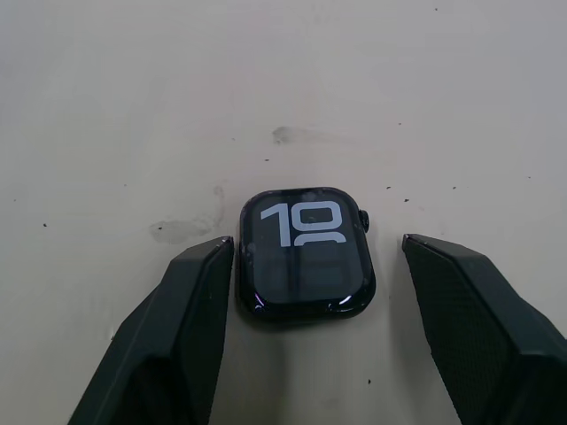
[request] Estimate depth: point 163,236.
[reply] around 4.3 inches
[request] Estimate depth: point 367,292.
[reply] around 3.5 inches
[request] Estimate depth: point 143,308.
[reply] around 2.7 inches
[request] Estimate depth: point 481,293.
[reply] around 2.6 inches
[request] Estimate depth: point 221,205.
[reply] around 4.5 inches
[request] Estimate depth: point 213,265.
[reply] around 3.4 inches
